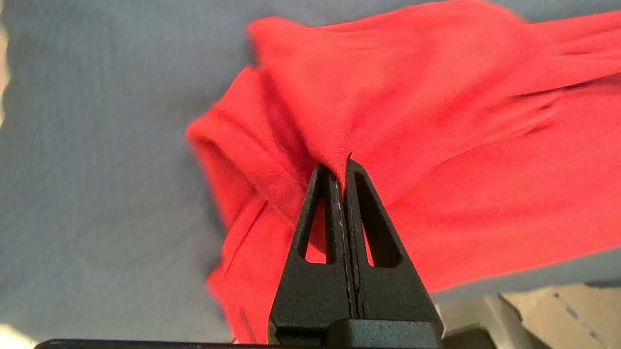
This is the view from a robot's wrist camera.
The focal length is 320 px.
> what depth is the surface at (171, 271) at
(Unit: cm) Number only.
18.6
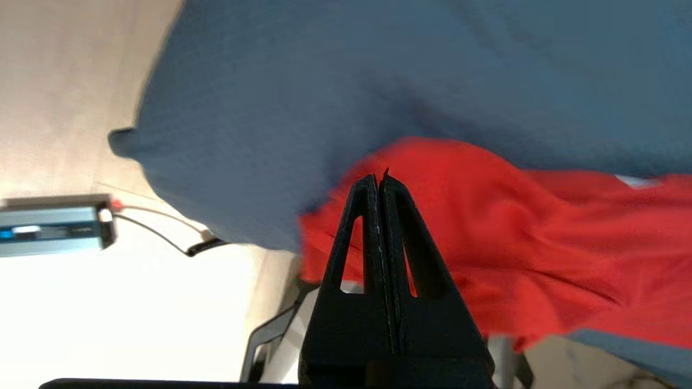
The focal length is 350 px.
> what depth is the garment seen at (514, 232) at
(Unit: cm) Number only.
23.0
